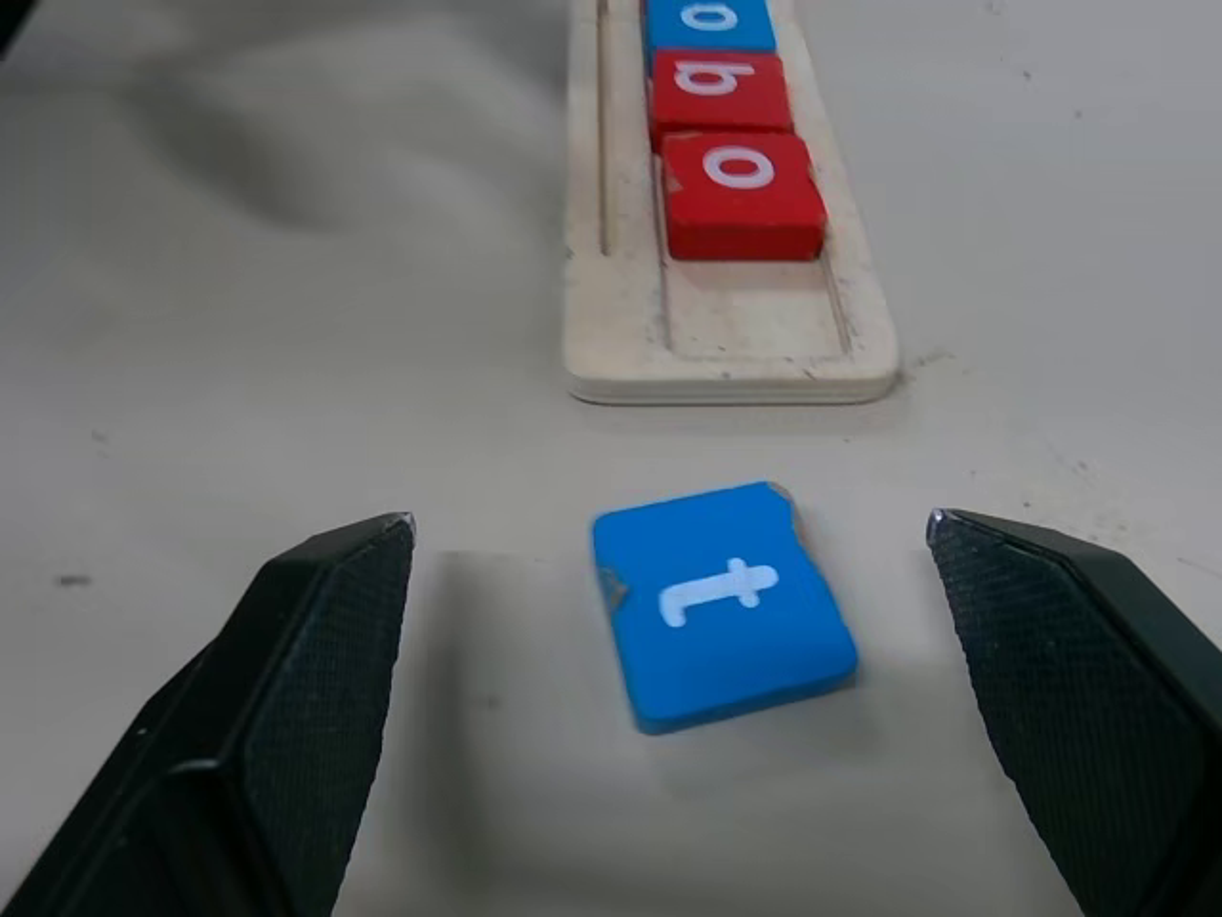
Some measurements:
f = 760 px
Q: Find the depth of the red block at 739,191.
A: 14.9 centimeters from the camera.
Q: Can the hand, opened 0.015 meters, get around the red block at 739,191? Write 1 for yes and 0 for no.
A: 0
